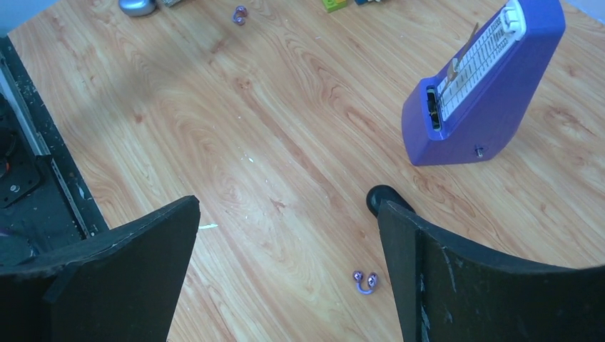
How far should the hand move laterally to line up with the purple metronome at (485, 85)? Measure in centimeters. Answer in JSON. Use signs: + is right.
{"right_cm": 16.2}
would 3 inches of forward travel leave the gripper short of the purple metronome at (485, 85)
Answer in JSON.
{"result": true}
